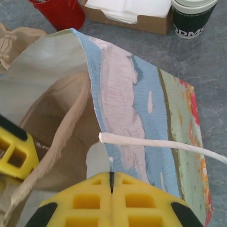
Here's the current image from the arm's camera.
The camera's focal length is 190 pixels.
Q: Going by depth from the camera, is the surface at (176,206) the nearer one relative to the surface at (7,160)? Reply YES or NO.
A: YES.
Q: Please compute the straight-line distance between the surface at (99,94) and the surface at (176,14). Report lengths in m. Roughly is fine.
A: I get 0.32 m.
Q: Now find how far the surface at (205,73) is from the surface at (7,160). Report lengths in m. Roughly is fine.
A: Close to 0.39 m.
